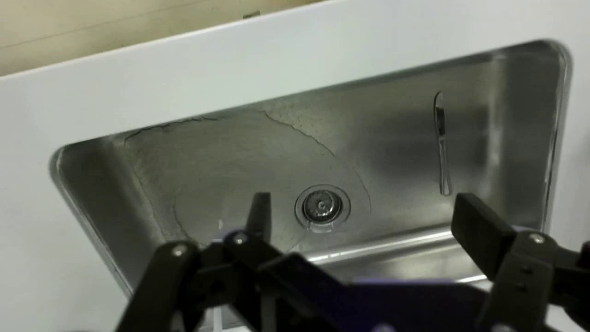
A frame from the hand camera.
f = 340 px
The Euclidean distance from the sink at column 230, row 179 to the knife at column 441, row 143 measures 15.9 inches.
Measured from the camera, pixel column 400, row 99 sits behind pixel column 199, row 100 by 6.0 inches.
In this photo, of pixel column 66, row 135 and the sink at column 230, row 179, the one closer to the camera is pixel column 66, row 135.
Judging by eye, the knife at column 441, row 143 is 24.8 inches from the camera.
Pixel column 91, row 163 has a depth from the camera of 21.7 inches.
Of pixel column 398, row 168 and pixel column 19, row 163, the camera is farther from pixel column 398, row 168.
From where the picture was taken, pixel column 151, row 174 is about 24.9 inches away.
